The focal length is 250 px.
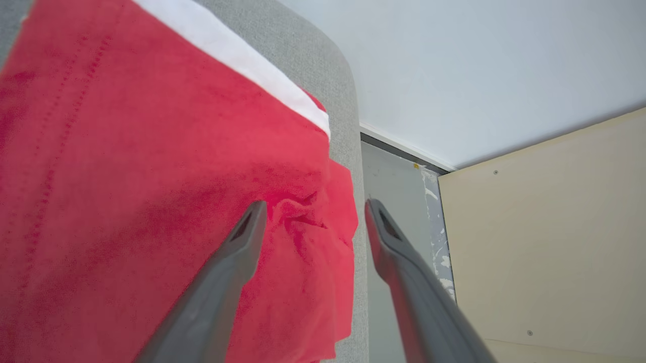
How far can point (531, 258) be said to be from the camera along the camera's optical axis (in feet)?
1.920

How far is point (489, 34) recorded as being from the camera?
454 millimetres

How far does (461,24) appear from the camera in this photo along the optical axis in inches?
17.32

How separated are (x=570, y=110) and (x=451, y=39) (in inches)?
14.68

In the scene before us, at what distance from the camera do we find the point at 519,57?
491 millimetres

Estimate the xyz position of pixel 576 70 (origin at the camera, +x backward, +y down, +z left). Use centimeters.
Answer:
(-48.9, -27.6, -53.1)

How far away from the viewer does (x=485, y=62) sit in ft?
1.665

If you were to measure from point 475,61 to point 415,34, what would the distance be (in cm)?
15.3

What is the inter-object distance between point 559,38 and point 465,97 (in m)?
0.191

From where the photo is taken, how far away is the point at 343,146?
0.265 meters

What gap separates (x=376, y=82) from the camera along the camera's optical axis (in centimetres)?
56.8

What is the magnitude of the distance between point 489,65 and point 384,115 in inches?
9.50

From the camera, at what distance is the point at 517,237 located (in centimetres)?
62.4

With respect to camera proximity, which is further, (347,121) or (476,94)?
(476,94)

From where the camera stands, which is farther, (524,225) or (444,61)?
(524,225)

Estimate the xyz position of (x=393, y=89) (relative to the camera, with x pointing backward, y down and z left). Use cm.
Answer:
(-58.7, -26.7, -16.6)

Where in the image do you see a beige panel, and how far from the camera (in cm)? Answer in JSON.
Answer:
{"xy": [544, 242], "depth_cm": 57.1}

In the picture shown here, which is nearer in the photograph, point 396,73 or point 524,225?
point 396,73
